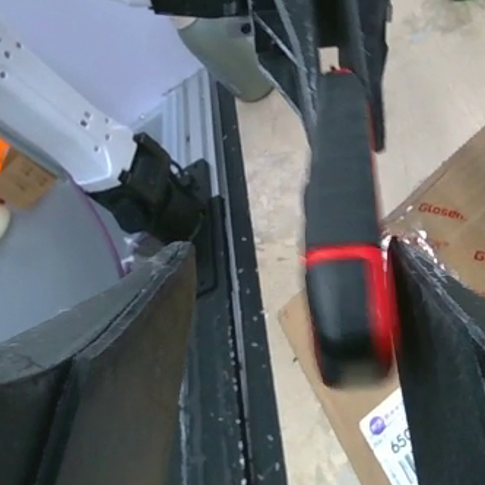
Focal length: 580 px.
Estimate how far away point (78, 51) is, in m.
0.830
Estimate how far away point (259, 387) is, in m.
0.536
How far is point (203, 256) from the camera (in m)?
0.657
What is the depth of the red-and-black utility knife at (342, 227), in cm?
11.1
